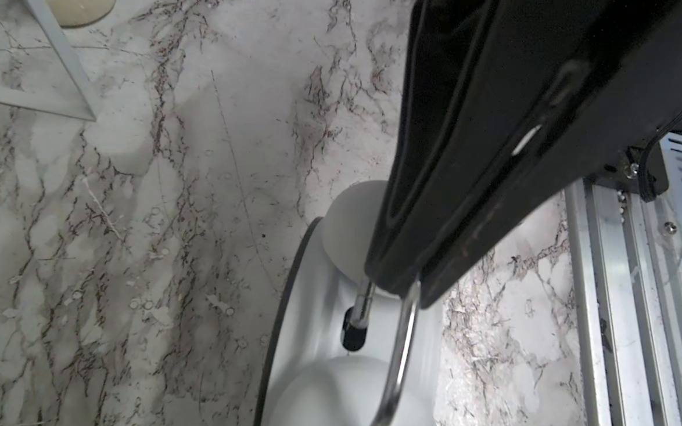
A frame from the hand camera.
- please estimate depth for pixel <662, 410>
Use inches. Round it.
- Approximately 9 inches.
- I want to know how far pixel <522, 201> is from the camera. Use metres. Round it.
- Approximately 0.08 metres.
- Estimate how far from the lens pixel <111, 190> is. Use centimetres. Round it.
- Approximately 25 centimetres.
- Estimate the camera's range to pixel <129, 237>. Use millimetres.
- Approximately 239 millimetres.
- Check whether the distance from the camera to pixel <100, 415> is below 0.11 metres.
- No.
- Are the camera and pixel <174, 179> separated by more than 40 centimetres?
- No.
